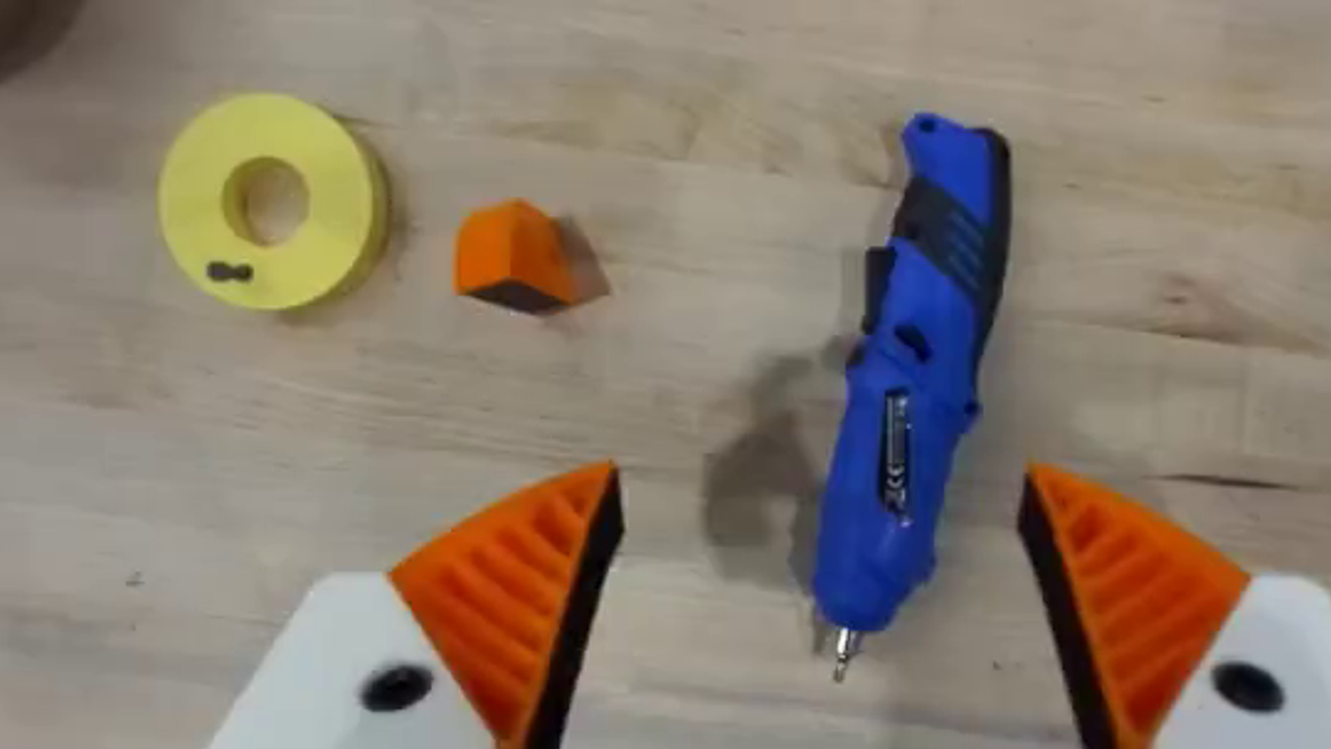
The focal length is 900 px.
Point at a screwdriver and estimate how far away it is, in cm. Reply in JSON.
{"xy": [910, 392], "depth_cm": 34.6}
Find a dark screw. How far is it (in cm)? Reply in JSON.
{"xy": [230, 272], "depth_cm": 36.5}
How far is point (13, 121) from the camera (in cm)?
38.7
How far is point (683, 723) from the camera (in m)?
0.40
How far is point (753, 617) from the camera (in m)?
0.39
